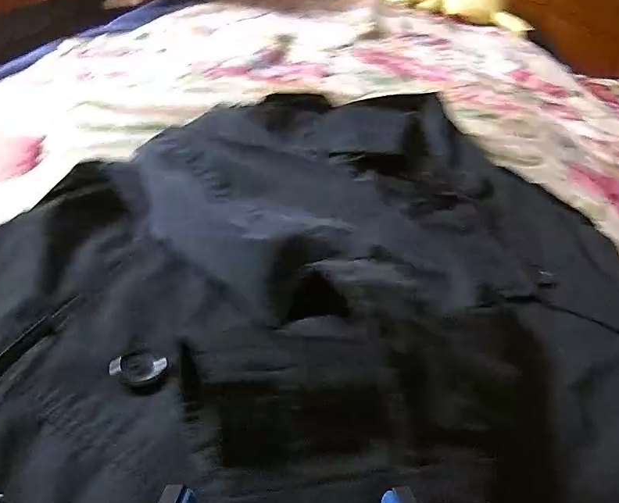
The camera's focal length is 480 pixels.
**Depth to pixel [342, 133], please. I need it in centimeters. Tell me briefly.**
It's about 42.8 centimetres away.

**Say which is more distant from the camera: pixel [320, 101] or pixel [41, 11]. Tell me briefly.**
Pixel [41, 11], I'd say.

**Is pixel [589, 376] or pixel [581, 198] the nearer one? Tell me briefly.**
Closer: pixel [589, 376]

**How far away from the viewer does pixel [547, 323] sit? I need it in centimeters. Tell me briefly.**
Estimated at 26.4 centimetres.

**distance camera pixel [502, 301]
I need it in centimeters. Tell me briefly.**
Maybe 27.1 centimetres.

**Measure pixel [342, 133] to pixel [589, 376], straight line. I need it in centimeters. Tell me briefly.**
Best guess: 28.8 centimetres.

